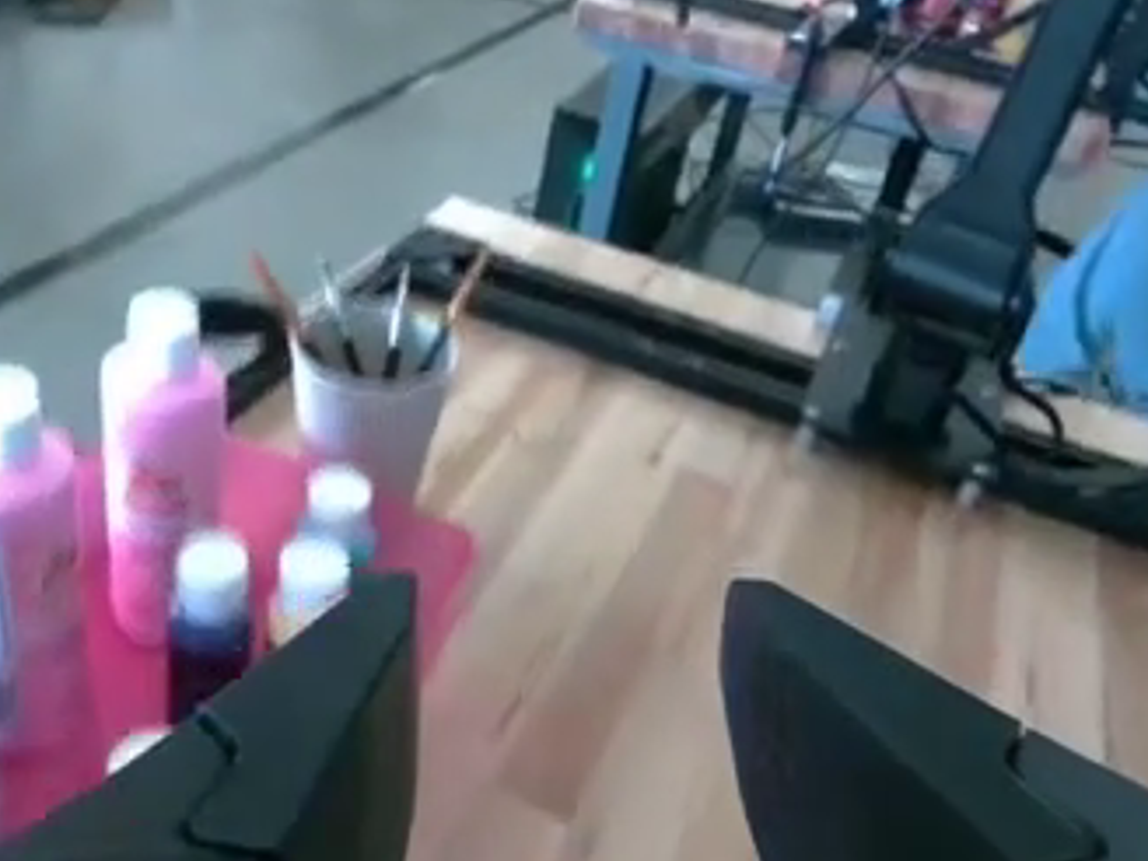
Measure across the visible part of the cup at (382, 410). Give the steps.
Physical size ≈ 7.1 cm
Opposite edges: (294, 383), (435, 427)
Size in pixels = √((435 − 294)² + (427 − 383)²) = 148 px
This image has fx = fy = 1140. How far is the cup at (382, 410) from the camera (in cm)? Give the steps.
Distance = focal length × physical size ÷ size in pixels = 1140 × 7.1 ÷ 148 = 54.7 cm
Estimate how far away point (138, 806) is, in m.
0.06
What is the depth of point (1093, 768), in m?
0.07
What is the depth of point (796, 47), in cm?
164.4
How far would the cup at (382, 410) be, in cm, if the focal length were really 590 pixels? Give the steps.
Distance = focal length × physical size ÷ size in pixels = 590 × 7.1 ÷ 148 = 28.3 cm
